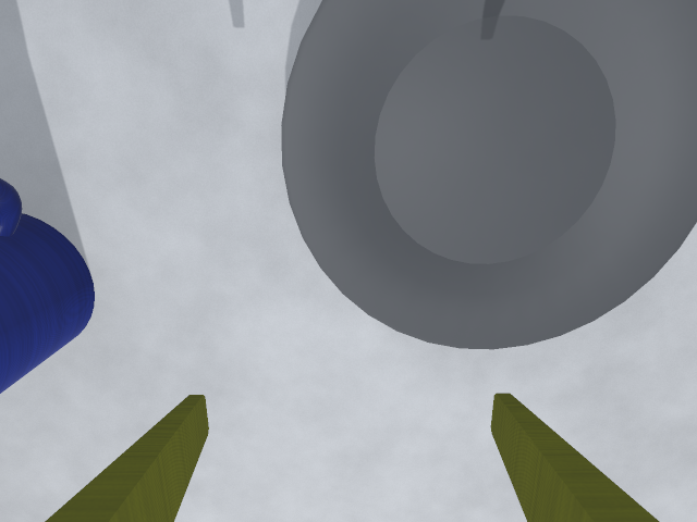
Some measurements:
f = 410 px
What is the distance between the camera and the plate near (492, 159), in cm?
22.6
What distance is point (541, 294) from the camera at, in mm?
241
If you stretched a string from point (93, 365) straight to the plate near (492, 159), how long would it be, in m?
0.281
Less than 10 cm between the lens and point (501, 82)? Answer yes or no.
no
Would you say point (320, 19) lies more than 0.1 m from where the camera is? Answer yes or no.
yes
